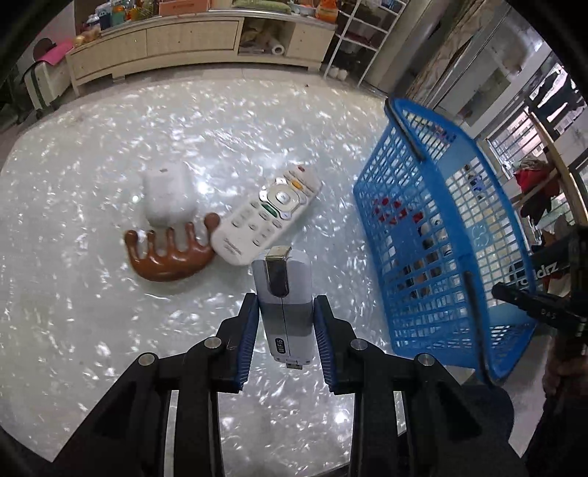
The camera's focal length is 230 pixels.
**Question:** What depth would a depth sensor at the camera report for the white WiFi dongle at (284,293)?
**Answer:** 109 mm.

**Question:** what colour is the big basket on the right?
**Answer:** The basket is blue.

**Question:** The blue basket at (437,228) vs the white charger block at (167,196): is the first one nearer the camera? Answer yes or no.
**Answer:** Yes.

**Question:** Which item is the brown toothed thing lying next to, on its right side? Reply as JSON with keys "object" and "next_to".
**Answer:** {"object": "brown toothed thing", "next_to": "remote control"}

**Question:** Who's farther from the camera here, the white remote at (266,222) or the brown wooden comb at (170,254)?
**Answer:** The white remote.

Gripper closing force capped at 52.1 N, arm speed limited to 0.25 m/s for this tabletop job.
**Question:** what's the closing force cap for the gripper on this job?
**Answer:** 52.1 N

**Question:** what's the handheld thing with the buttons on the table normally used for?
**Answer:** controlling a device from a distance

